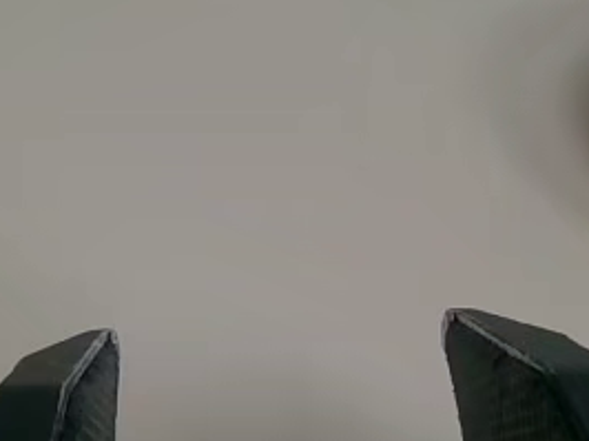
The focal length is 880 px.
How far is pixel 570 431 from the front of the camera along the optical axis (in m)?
0.070

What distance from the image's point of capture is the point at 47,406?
71 mm

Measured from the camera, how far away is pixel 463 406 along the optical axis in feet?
0.320

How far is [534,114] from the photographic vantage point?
12.97 inches

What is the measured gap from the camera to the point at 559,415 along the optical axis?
0.072 metres

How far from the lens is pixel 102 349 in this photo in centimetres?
9.2

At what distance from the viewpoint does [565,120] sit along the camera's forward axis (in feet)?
1.080

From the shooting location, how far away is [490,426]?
8.7 cm

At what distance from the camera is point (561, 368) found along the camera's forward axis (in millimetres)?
77
